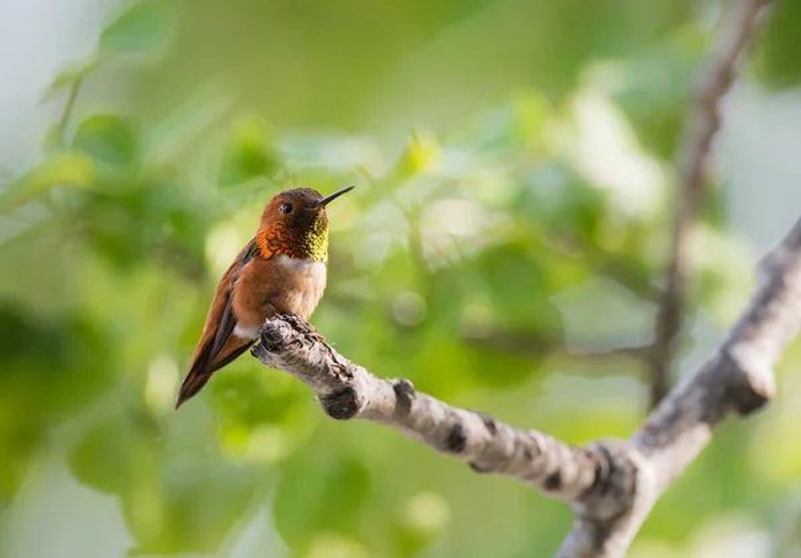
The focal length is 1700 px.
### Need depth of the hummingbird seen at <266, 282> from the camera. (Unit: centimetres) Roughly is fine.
45cm

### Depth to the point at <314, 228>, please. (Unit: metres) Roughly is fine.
0.46m

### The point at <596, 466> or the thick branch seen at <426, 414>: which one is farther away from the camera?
the point at <596, 466>

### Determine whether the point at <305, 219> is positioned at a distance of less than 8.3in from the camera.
no

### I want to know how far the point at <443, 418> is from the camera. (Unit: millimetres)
496mm

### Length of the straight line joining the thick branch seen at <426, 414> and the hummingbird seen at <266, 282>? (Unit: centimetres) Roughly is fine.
7cm

